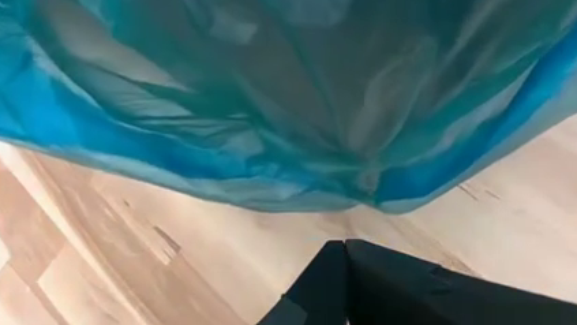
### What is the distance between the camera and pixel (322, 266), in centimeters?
8.9

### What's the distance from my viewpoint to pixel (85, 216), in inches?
13.9

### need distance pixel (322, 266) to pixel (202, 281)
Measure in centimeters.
23.7

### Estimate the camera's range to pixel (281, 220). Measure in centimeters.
29.8

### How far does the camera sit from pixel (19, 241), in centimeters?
36.9

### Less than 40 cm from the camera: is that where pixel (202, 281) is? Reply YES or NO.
YES

